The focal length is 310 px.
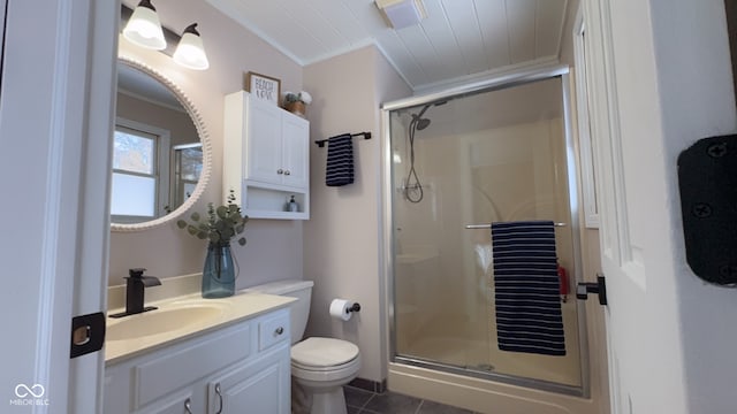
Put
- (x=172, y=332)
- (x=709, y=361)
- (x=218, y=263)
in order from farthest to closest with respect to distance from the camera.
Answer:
(x=218, y=263) → (x=172, y=332) → (x=709, y=361)

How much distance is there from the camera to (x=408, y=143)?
2443 millimetres

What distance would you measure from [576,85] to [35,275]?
2.20 meters

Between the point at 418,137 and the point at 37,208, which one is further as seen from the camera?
the point at 418,137

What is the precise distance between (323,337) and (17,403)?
70.2 inches

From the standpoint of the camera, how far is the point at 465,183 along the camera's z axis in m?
2.52

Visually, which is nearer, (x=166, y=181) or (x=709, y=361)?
(x=709, y=361)

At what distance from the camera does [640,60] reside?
313 millimetres

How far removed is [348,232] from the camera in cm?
217

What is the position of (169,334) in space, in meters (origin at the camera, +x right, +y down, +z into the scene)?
(-0.66, 0.42, 1.01)

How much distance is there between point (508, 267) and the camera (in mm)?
1768

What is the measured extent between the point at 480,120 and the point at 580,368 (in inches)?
70.5

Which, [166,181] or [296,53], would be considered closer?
[166,181]

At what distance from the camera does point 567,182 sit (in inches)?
69.7

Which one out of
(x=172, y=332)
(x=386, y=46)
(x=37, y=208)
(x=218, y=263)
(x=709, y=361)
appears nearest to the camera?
(x=709, y=361)

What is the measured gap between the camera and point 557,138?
2080 millimetres

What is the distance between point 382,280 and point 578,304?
1.14m

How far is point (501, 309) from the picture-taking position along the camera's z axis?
69.4 inches

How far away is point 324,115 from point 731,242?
2.28 m

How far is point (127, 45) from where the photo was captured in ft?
4.42

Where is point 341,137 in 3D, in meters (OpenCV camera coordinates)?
(-0.19, -0.49, 2.15)

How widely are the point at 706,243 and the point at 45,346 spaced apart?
836mm

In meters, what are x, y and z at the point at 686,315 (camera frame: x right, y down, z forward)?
(0.26, 0.09, 0.25)
